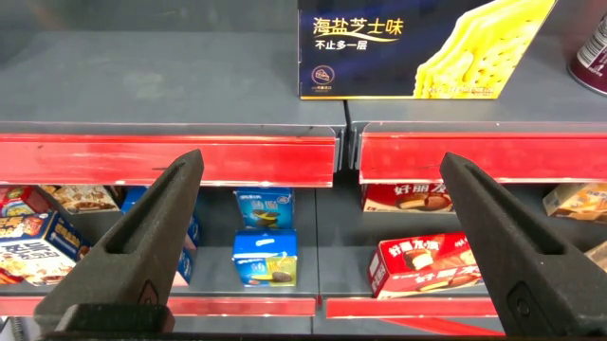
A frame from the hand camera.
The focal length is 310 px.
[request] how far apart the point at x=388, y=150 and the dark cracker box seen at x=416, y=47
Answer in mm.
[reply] 76
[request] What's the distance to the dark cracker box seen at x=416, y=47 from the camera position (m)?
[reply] 0.218
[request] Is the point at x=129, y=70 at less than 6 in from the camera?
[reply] nope
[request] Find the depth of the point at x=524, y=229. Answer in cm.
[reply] 8.6
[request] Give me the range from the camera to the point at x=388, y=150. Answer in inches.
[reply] 9.4
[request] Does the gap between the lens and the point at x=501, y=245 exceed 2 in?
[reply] yep
